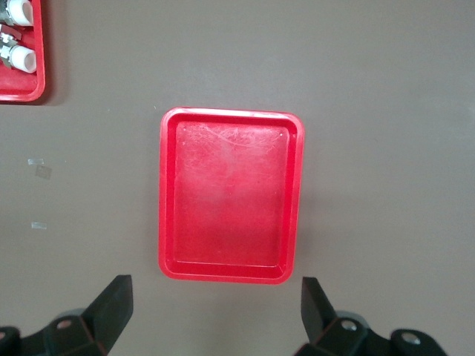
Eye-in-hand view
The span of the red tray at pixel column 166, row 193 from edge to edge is 26.7 centimeters.
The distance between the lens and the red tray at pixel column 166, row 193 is 54.5 centimeters.
